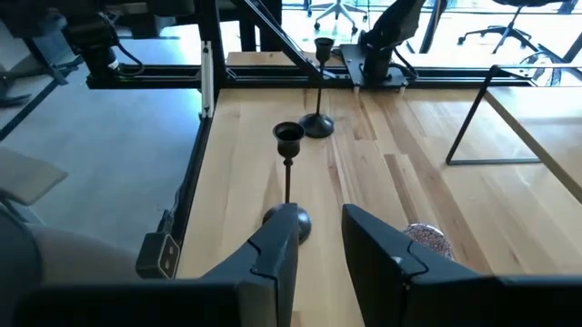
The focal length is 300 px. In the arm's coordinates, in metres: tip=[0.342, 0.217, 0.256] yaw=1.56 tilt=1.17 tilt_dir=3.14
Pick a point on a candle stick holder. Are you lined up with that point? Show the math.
Candle stick holder: pixel (287, 131)
Where the gripper would land if lowered vertically: below the image
Error right in the image ≈ -0.022 m
Error up in the image ≈ 0.176 m
Image right, in the arm's axes = (cos(yaw), sin(yaw)) = (cos(1.56), sin(1.56)) = (0.011, 1.000)
Image up, in the arm's axes = (-sin(yaw), cos(yaw)) = (-1.000, 0.011)
Move = error right × image right + error up × image up = -0.022 × (0.011, 1.000) + 0.176 × (-1.000, 0.011) = (-0.176, -0.020) m
Goal = tip + move = (0.342, 0.217) + (-0.176, -0.020) = (0.166, 0.197) m
Length of the move = √((-0.176)² + (-0.020)²) = 0.177 m
Lined up (within 0.02 m)? 0.177 ≥ 0.02, so no
